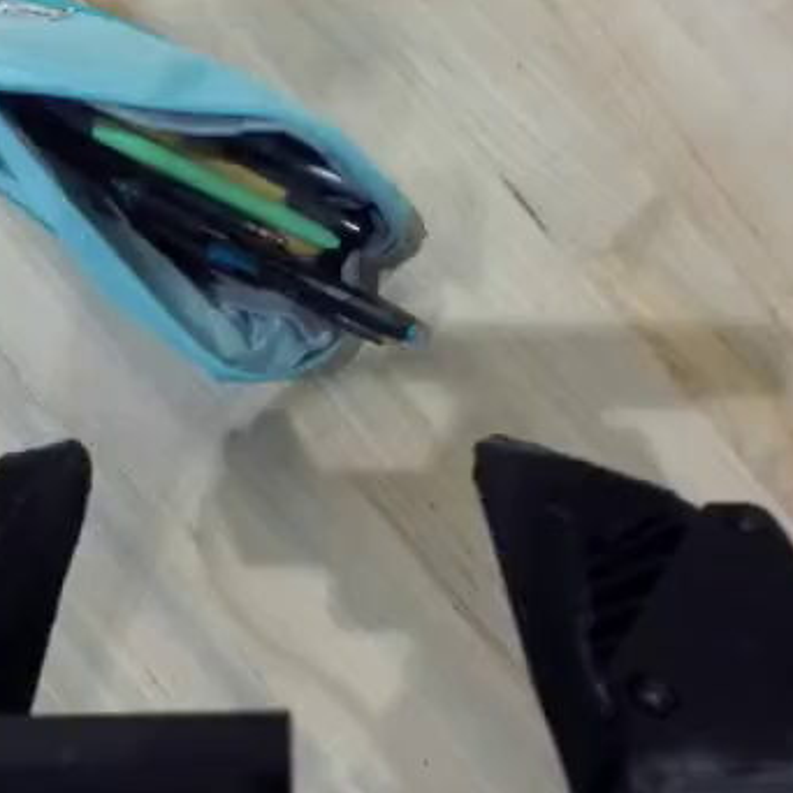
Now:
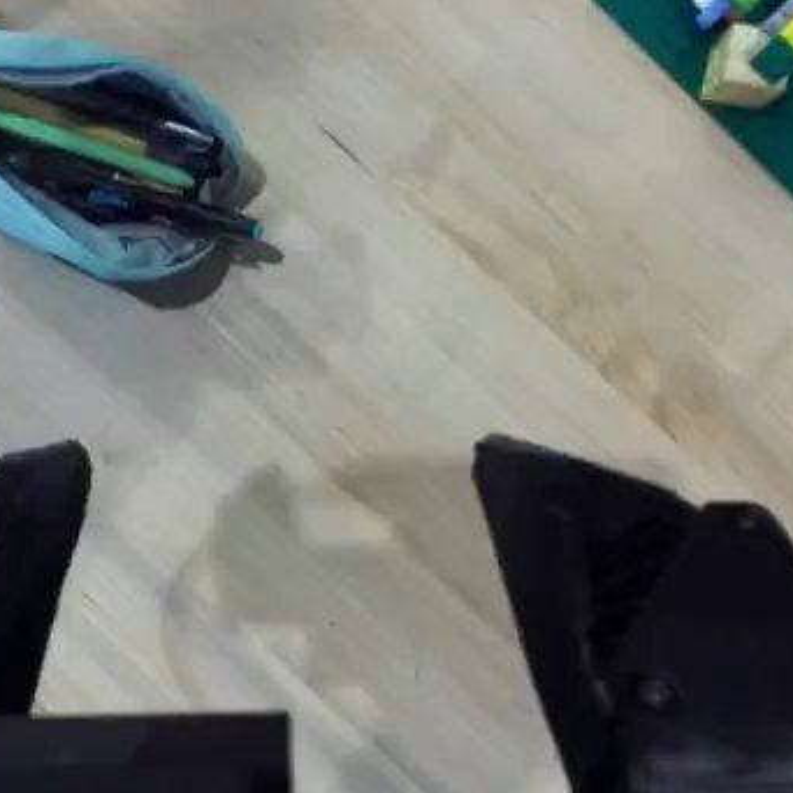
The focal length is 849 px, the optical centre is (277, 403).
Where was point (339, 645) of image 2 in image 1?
[431, 787]
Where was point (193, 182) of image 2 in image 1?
[337, 245]
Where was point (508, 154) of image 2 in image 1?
[742, 244]
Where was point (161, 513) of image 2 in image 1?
[248, 608]
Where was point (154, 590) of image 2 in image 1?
[230, 689]
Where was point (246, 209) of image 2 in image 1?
[398, 276]
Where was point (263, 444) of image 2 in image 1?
[376, 551]
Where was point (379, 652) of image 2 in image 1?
out of view
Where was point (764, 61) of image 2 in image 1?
out of view
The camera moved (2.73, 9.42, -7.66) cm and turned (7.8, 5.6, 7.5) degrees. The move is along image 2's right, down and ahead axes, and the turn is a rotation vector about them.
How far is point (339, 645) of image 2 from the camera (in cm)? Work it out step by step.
Same point in image 1: (431, 787)
Lens distortion: small
Without the rotation = (431, 787) rotated by (-7.8, -5.6, -7.5) degrees = (414, 908)
Shift in y = 908 - 645 = 263 px
Pixels from centre = 908 - 403 = 505 px
Depth = (focal length × move down - pixels from centre × move ahead) / shift = (849 × 9.42 - 505 × (-7.66)) / 263 = (7997.58 - (-3868.3)) / 263 = 11865.88 / 263 = 45.1 cm
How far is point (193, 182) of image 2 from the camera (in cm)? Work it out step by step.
Same point in image 1: (337, 245)
Lens distortion: small
Without the rotation = (337, 245) rotated by (-7.8, -5.6, -7.5) degrees = (240, 361)
Shift in y = 361 - 182 = 179 px
Pixels from centre = 361 - 403 = -42 px
Depth = (focal length × move down - pixels from centre × move ahead) / shift = (849 × 9.42 - (-42) × (-7.66)) / 179 = (7997.58 - 321.72) / 179 = 7675.86 / 179 = 42.9 cm
